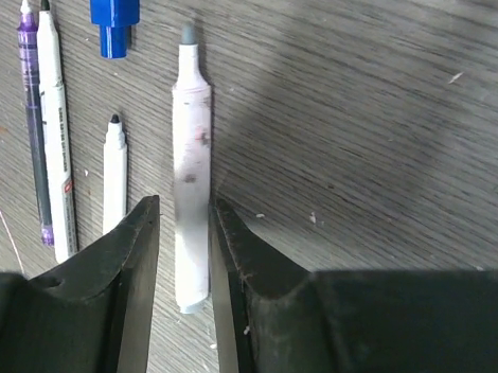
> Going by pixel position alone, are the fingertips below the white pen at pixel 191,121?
yes
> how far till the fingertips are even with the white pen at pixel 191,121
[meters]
0.013 m
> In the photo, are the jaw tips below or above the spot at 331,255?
above
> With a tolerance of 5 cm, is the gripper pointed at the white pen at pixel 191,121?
yes
